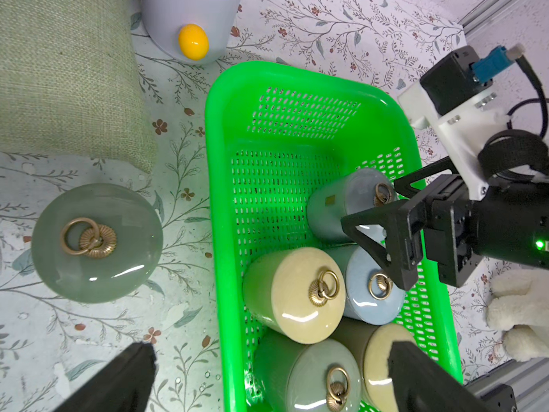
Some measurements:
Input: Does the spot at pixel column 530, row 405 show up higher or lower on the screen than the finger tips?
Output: lower
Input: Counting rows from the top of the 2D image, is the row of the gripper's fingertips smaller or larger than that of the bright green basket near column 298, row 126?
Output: larger
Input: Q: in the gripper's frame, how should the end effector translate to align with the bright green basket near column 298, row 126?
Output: right: 2.2 cm; up: 2.4 cm
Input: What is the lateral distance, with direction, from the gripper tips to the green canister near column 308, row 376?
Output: right: 2.3 cm
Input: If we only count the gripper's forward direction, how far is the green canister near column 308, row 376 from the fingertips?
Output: about 7.3 cm
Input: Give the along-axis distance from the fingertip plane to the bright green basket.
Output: about 27.9 cm
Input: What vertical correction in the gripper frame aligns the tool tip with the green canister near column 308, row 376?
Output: down: 12.9 cm
